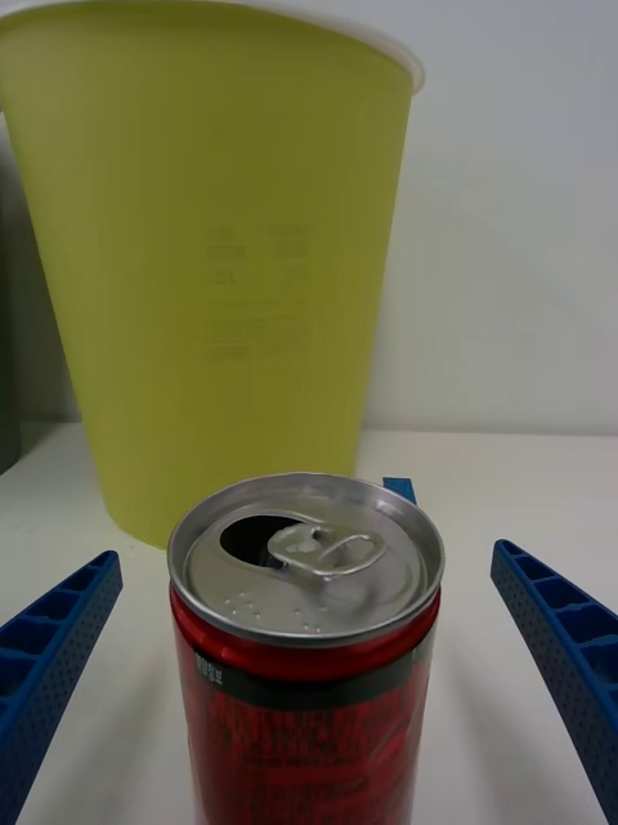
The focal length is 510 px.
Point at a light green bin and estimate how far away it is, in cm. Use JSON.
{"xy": [219, 258], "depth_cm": 20.6}
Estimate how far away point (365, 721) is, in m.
0.08
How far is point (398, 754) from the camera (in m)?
0.09
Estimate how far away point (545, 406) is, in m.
0.42
